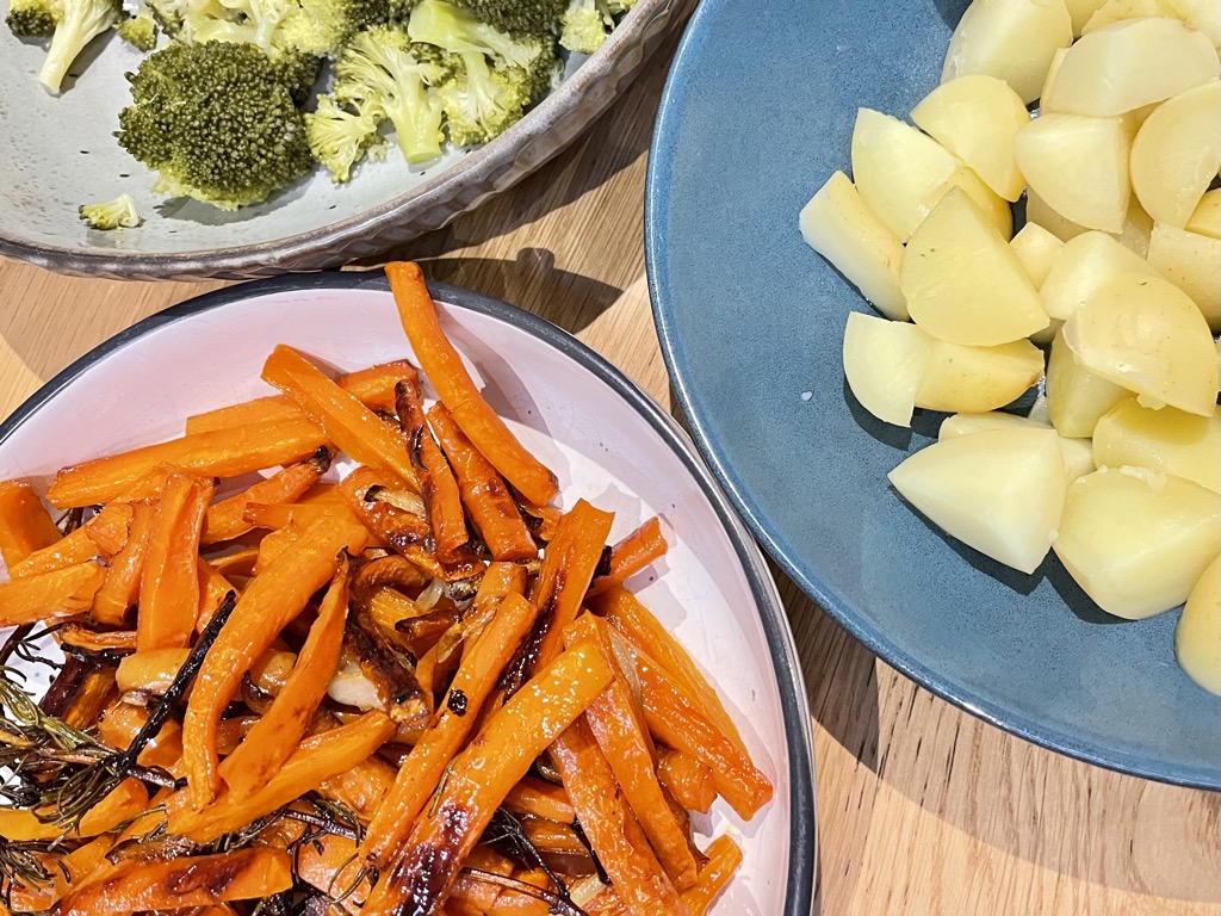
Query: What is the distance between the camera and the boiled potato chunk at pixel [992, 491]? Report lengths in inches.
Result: About 13.6 in
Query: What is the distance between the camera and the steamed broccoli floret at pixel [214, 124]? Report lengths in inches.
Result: About 16.4 in
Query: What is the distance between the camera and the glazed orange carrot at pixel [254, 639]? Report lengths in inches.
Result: About 14.8 in
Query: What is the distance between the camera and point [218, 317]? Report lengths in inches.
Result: About 16.2 in
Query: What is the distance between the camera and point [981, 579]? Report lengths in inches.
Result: About 14.5 in
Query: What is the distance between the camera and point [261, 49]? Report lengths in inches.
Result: About 17.0 in
